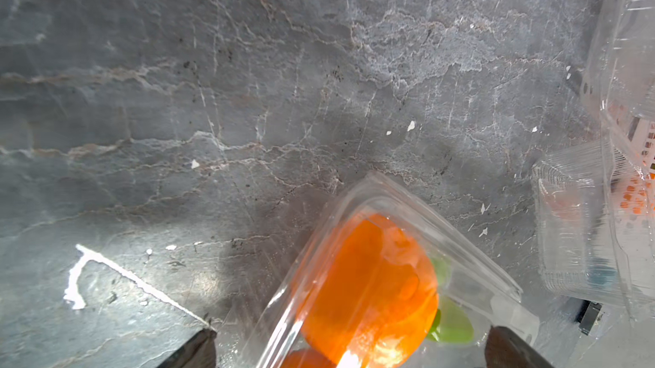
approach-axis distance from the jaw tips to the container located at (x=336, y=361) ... 0.02 m
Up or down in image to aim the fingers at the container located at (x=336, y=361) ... down
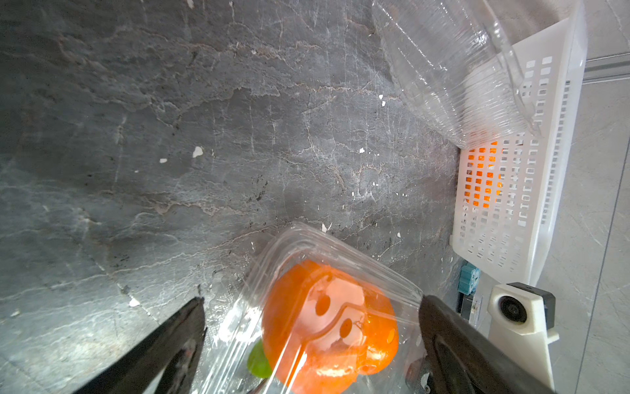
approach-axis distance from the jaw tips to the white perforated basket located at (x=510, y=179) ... 0.19 m
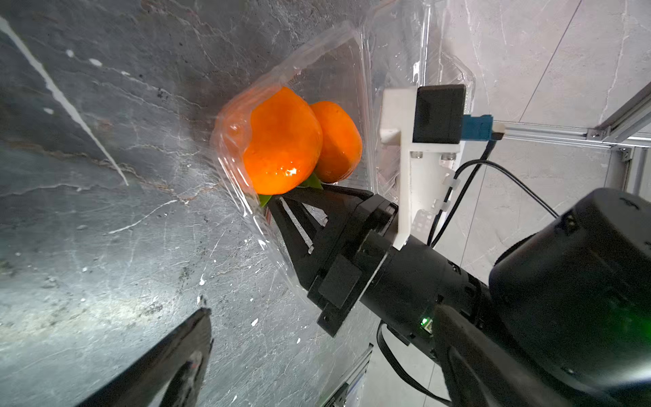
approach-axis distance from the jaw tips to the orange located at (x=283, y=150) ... 0.06 m
